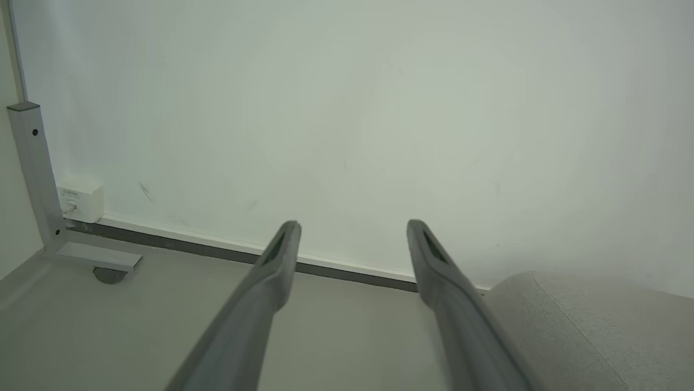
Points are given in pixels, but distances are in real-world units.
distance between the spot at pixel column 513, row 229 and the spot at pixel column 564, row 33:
52.2 centimeters
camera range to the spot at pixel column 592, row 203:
78.0 centimeters
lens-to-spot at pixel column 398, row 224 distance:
76.5 centimeters
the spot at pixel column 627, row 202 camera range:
78.7 centimeters
